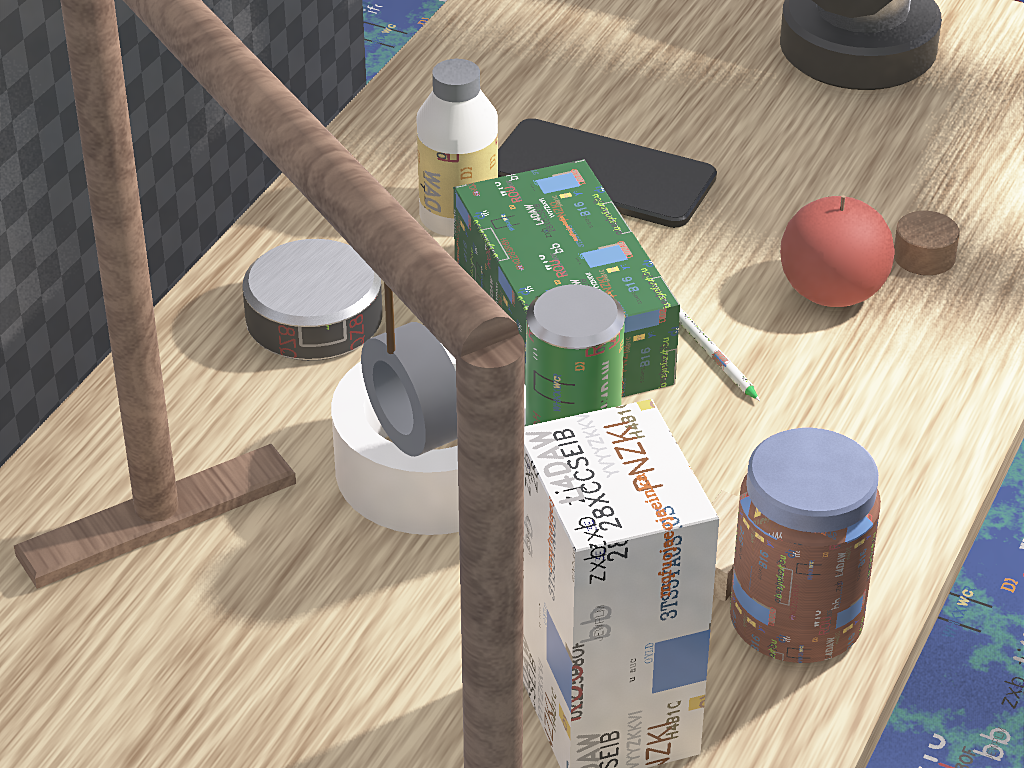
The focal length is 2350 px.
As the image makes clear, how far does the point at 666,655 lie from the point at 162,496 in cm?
32.1

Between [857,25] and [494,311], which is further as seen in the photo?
[857,25]

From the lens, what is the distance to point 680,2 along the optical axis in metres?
1.748

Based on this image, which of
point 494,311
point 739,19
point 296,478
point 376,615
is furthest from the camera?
point 739,19

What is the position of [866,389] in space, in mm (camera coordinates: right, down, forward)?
(214, 3, 1416)

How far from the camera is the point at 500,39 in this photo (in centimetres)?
170.9

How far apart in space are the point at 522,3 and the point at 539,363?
0.557 meters

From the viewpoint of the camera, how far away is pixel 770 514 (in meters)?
1.186

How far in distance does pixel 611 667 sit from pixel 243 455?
0.314m

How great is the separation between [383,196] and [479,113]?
60.4 centimetres

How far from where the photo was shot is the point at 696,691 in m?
1.166

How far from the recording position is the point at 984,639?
6.983ft

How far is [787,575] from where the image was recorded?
3.939 feet

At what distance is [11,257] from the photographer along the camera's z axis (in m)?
1.657

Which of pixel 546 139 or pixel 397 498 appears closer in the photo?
pixel 397 498

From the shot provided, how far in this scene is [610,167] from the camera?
157.5 cm

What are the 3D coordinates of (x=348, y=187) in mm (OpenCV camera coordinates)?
(-62, -75, 892)
